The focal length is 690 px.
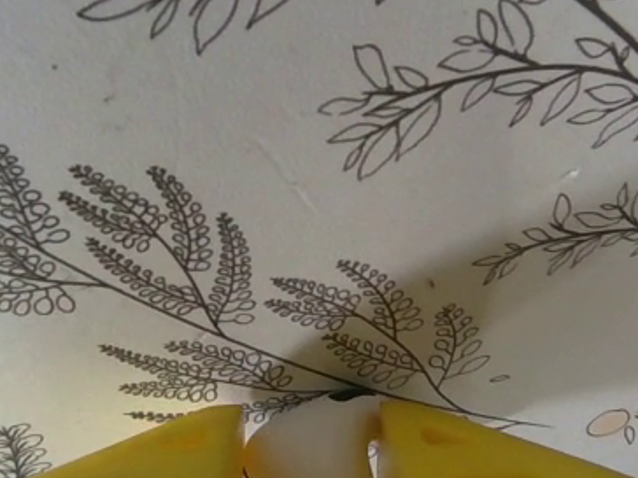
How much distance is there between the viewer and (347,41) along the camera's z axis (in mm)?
61

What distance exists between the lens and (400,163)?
0.073 m

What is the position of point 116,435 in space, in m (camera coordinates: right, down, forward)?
(-0.027, 0.026, 0.093)

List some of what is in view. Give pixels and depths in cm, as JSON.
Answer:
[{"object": "patterned desk", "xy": [263, 18], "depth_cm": 5.8}, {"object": "small white earbud", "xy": [302, 470], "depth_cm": 9.0}]

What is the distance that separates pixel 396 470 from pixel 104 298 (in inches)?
1.44

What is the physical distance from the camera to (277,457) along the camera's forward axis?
9.1 cm

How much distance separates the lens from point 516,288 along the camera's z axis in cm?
9.2

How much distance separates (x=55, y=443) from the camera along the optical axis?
91mm

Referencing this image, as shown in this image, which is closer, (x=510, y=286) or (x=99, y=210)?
(x=99, y=210)

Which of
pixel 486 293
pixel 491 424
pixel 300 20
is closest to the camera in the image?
pixel 300 20

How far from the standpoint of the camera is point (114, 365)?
0.084 metres

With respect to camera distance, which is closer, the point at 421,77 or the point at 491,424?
the point at 421,77

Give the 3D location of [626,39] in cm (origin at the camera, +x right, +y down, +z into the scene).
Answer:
(3.1, -2.0, 6.9)

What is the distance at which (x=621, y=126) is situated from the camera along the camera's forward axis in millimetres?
77

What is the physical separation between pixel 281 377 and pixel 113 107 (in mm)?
46

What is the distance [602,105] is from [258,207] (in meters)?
0.039

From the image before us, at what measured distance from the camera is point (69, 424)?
89mm

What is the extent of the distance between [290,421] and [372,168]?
39mm
